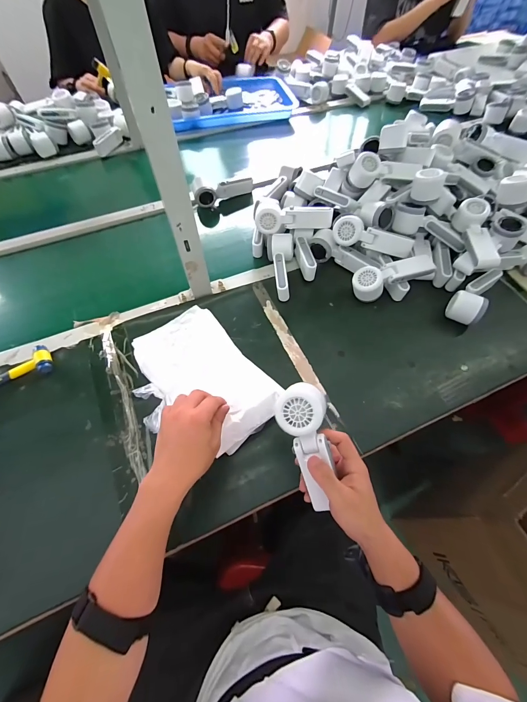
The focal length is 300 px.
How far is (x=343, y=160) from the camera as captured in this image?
684mm

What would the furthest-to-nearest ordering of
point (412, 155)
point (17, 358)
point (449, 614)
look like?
point (412, 155), point (17, 358), point (449, 614)

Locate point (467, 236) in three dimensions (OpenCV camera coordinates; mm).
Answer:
(420, -235, 613)

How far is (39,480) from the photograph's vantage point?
468 millimetres

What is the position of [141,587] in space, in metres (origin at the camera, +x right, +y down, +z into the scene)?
(-0.123, 0.239, 0.300)

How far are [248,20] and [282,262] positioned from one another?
1.444 metres

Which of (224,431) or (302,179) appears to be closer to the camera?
(224,431)

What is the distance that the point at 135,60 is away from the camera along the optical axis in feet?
1.020

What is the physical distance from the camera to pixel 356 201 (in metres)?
0.698

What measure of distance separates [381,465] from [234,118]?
137.8cm

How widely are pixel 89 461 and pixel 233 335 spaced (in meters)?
0.321

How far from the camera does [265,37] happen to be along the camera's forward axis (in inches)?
47.03

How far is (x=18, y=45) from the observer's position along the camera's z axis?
165.2 centimetres

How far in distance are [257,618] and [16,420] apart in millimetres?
519

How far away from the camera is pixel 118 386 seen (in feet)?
1.748

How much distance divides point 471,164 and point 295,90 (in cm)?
77.0

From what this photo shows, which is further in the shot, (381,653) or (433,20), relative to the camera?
(433,20)

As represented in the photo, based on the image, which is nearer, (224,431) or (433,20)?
(224,431)

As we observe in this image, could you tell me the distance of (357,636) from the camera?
46.3 centimetres

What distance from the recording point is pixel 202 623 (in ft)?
1.654

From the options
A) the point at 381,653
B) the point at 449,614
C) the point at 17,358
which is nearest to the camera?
the point at 449,614

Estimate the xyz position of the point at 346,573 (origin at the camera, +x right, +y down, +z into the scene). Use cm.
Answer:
(14.3, 38.0, 51.0)

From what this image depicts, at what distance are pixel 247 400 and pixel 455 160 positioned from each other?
2.609 feet
